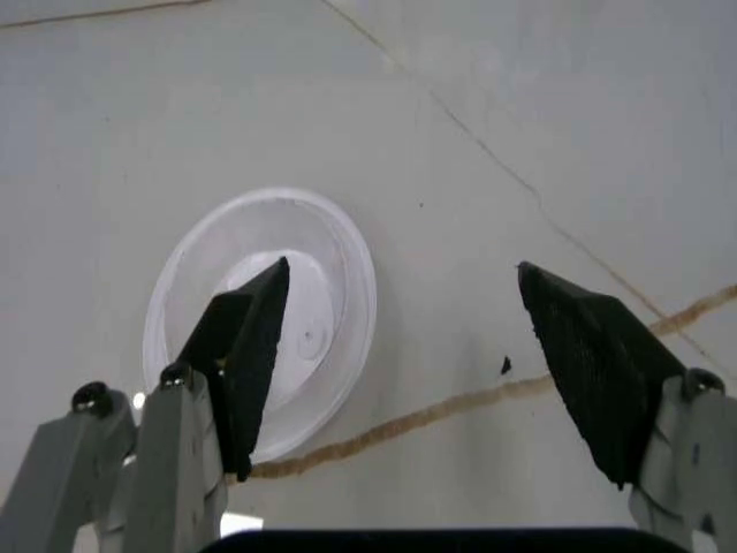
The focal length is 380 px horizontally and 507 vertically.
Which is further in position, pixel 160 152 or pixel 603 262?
pixel 160 152

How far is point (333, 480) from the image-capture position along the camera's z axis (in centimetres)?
13.8

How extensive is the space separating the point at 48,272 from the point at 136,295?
0.057 metres

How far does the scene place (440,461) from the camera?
0.137 meters

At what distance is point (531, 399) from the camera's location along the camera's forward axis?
0.144 metres

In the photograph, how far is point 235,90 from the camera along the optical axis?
251 mm

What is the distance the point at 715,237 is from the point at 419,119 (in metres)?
0.149

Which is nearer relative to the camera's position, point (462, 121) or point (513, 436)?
point (513, 436)

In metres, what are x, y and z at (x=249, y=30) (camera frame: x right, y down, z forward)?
(-0.088, -0.141, 0.283)

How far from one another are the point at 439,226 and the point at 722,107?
166 millimetres

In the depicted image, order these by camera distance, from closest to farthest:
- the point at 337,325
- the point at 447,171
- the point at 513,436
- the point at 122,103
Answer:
the point at 513,436 → the point at 337,325 → the point at 447,171 → the point at 122,103

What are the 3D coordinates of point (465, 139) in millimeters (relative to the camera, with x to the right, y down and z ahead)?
(57, -57, 208)

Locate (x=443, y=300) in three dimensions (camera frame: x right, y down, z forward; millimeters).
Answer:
(36, 8, 166)

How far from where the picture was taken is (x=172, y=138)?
9.27 inches

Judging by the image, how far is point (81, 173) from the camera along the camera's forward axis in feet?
0.756

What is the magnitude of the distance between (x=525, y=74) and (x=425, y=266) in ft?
0.416

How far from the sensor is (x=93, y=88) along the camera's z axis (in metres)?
0.271

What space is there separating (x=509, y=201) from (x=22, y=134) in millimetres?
320

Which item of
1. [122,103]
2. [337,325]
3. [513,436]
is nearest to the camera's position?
[513,436]

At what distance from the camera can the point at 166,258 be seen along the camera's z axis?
193mm

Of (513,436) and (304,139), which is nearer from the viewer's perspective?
(513,436)

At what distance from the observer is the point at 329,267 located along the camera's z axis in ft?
0.590

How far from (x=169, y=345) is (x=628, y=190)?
0.223m
